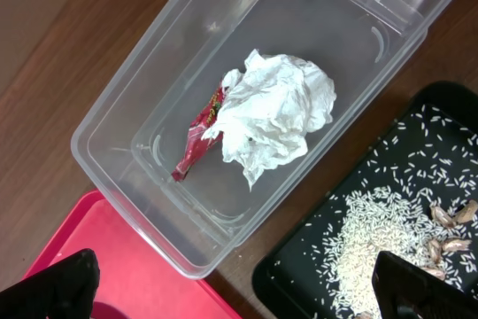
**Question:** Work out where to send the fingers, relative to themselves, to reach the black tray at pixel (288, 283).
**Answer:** Right by 57 millimetres / down by 184 millimetres / forward by 157 millimetres.

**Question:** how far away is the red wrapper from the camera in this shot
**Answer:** 329 millimetres.

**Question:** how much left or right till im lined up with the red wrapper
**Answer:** Left by 44 millimetres.

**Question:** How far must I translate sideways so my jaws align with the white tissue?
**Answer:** Right by 40 millimetres.

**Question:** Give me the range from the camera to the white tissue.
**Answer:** 292 millimetres.

